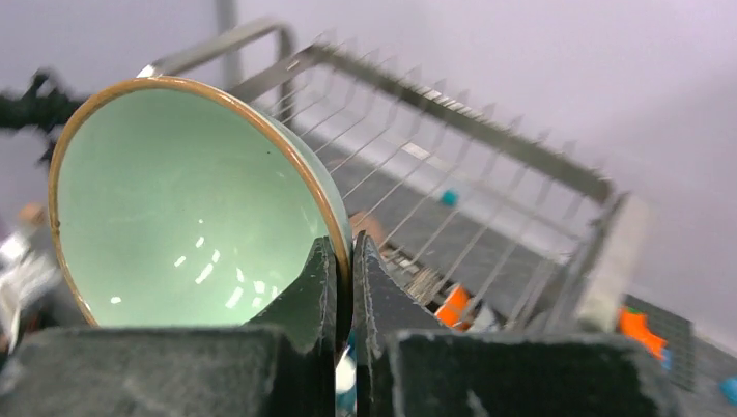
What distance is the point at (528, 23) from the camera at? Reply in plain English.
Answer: 25.4 inches or so.
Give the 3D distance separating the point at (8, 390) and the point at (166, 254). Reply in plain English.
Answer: approx 6.3 inches
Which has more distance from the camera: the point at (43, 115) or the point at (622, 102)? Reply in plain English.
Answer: The point at (622, 102) lies farther out.
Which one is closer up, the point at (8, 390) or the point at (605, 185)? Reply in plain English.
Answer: The point at (8, 390) is closer to the camera.
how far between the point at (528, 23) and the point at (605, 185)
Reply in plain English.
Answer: Best guess: 13.6 inches.
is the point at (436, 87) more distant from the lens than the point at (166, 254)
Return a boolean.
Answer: true
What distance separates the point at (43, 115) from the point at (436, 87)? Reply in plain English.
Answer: They're about 23.1 inches apart.
